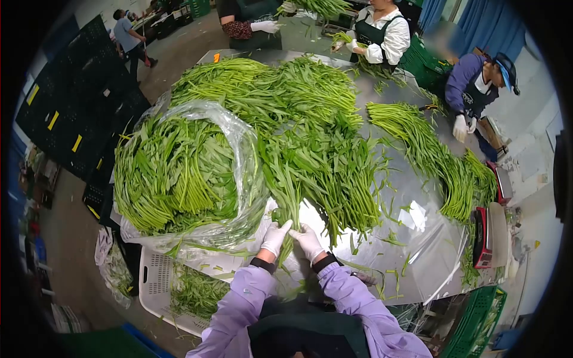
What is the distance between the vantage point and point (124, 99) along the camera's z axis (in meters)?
1.10

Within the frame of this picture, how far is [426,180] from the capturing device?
0.67 m

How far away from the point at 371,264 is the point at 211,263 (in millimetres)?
539

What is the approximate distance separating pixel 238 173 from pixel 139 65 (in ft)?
11.51

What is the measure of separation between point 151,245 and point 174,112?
1.699ft

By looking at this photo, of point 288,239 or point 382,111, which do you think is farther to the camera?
point 382,111

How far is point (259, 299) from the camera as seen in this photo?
352mm

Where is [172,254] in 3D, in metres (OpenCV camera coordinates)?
(-0.402, 0.269, 0.499)

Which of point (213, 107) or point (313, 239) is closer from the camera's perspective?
point (313, 239)

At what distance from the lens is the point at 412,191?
2.111 ft

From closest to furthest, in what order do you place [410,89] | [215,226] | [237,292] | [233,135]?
[237,292] < [215,226] < [233,135] < [410,89]

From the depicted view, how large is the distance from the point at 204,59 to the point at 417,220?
64.39 inches

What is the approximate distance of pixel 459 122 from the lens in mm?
713

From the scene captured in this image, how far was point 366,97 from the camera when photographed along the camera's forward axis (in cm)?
87.5

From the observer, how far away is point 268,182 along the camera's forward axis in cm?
59.9

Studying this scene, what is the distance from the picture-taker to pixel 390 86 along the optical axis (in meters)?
0.91

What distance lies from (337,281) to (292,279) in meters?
0.19

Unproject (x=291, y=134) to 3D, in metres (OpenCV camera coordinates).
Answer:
(0.011, -0.167, 0.717)

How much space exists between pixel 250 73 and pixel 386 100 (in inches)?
29.27

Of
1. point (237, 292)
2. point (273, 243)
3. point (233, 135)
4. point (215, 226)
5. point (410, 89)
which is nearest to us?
point (237, 292)

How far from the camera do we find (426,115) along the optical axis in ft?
2.68

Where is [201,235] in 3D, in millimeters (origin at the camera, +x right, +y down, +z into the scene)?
(-273, 185, 505)

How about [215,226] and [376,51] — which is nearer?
[215,226]
